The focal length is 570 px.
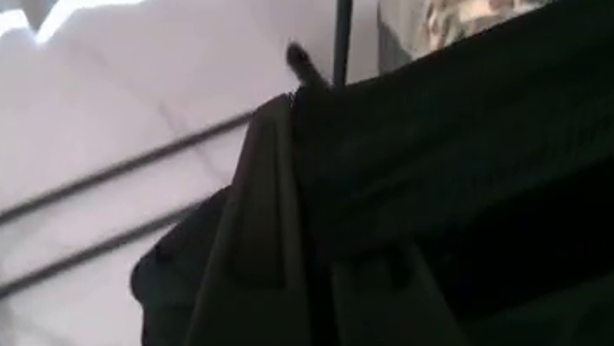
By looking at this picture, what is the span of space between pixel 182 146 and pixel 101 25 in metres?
0.419

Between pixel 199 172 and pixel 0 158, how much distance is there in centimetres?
40.2

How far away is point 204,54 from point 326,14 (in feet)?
0.971

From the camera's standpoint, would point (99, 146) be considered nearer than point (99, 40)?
Yes

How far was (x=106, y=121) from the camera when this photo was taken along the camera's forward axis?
110.7 cm

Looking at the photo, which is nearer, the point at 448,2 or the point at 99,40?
the point at 448,2

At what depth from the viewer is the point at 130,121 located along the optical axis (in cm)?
110.9

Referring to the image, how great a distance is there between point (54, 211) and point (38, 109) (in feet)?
0.857

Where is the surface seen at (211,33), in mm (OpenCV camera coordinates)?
(-216, -315, 1244)

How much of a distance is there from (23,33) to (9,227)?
1.691ft

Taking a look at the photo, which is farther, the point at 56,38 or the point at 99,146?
the point at 56,38

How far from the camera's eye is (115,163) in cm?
105.6

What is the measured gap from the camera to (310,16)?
1280 millimetres

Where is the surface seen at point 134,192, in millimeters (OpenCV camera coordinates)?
(-319, 37, 1017)

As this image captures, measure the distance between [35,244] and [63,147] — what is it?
21.0 cm

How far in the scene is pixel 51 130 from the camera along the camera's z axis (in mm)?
1092

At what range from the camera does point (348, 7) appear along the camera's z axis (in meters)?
0.863

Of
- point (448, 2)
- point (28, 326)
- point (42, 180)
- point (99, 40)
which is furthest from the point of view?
point (99, 40)

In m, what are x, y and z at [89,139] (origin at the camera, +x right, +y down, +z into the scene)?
(-0.435, -0.066, 1.085)

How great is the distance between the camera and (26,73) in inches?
46.10

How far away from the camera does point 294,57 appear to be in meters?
1.175

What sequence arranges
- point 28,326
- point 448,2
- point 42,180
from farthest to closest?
point 42,180, point 28,326, point 448,2

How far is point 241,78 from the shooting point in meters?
1.177
